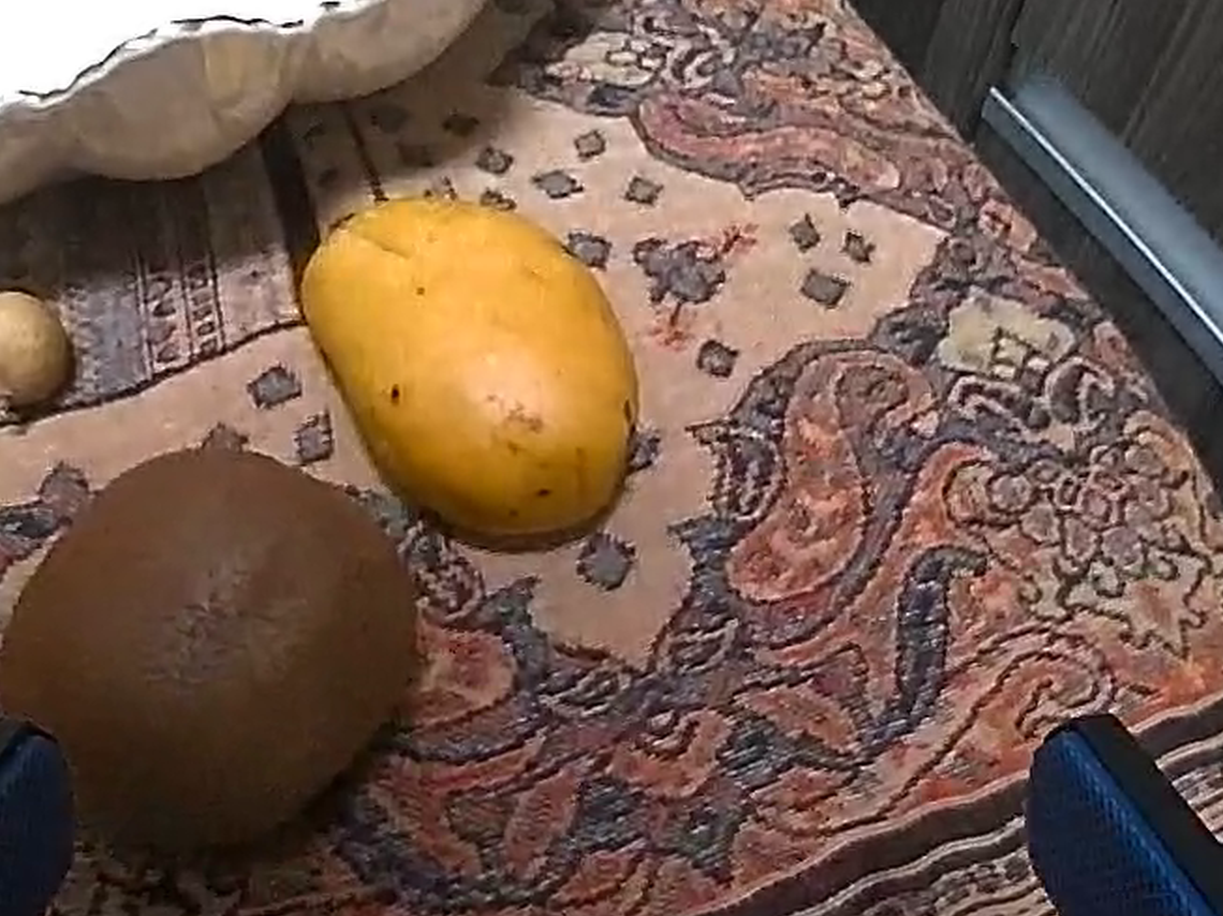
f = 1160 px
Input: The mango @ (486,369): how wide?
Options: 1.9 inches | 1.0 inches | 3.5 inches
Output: 1.9 inches
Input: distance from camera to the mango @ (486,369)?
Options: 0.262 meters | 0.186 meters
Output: 0.186 meters
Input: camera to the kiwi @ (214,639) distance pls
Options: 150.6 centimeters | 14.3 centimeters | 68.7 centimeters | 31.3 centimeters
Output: 14.3 centimeters
